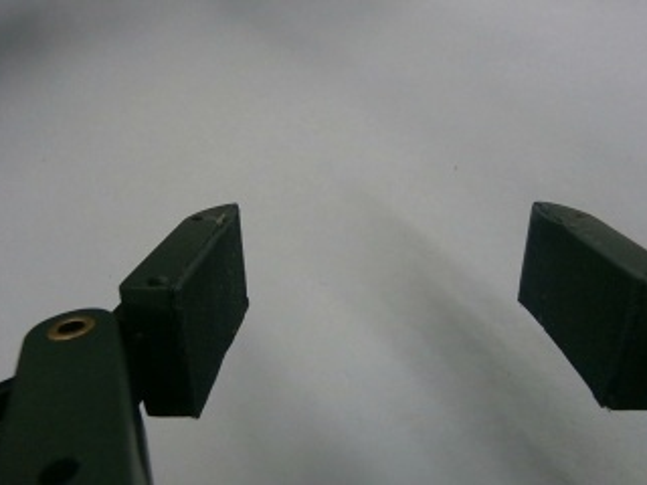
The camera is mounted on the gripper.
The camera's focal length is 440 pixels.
Tell me the distance between the camera and the surface at (455, 221). Give it in centimetres.
approximately 15.8 cm
Does the surface at (435, 134) lie beyond 10 cm of the camera?
yes
Give the 3D distance separating the surface at (176, 324) and the surface at (257, 346). Give it in centimetres.
approximately 8.8 cm
Of the surface at (176, 324) and the surface at (340, 51), which sits deeper in the scene?
the surface at (340, 51)
camera to the surface at (257, 346) longer than camera to the surface at (209, 104)?
no
Camera-to-surface at (403, 130) range? Give it in centimetres.
approximately 18.3 cm
